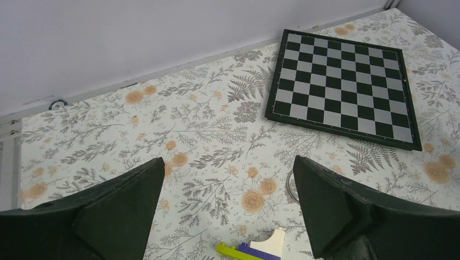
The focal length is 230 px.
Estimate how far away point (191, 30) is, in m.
0.553
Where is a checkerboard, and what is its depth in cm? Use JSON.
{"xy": [340, 91], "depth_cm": 53.2}
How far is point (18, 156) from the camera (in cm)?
46.0
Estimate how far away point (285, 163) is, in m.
0.457
